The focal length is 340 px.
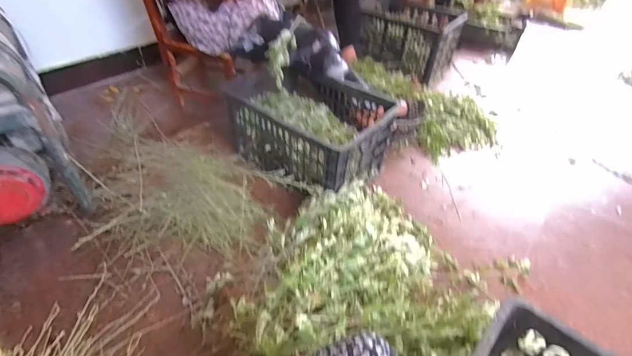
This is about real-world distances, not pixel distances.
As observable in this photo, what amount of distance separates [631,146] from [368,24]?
127.3 cm

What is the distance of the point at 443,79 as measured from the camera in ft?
5.91

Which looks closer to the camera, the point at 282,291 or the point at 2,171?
the point at 282,291

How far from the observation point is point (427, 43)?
162.5cm

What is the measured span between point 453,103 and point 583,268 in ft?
2.60

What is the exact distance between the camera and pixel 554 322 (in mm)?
569

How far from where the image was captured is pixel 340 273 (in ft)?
2.42

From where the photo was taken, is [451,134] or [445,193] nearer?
[445,193]

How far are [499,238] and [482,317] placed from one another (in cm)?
37.0

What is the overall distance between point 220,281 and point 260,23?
81.3 cm

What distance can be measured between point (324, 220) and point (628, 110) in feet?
5.76

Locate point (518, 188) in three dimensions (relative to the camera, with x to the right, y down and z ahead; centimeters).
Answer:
(71.3, 3.7, 119.7)

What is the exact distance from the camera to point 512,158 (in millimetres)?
1317

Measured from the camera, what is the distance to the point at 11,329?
735 mm

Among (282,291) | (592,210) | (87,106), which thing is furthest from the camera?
(87,106)

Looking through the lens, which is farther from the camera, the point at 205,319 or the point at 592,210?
the point at 592,210

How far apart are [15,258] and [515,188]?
1.54m

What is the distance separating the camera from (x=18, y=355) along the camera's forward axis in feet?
2.22

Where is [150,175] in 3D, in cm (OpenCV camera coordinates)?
(-47.9, -0.6, 96.0)

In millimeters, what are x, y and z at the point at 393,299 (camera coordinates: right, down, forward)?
(169, 266, 738)

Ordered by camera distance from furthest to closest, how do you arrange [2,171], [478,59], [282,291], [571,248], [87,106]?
[478,59] → [87,106] → [571,248] → [2,171] → [282,291]

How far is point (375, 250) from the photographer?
821mm

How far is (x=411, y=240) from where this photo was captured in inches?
37.39
